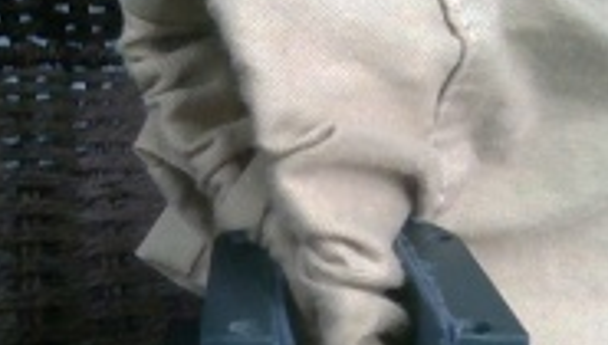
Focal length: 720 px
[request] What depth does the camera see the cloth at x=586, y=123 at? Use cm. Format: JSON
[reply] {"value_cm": 11.3}
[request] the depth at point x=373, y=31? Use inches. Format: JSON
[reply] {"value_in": 3.4}
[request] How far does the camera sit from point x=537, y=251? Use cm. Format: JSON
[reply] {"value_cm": 12.0}
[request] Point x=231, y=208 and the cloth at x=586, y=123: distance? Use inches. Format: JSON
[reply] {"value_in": 2.3}
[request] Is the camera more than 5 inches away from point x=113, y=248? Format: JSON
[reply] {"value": true}
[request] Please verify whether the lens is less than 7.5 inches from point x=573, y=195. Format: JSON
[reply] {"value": true}
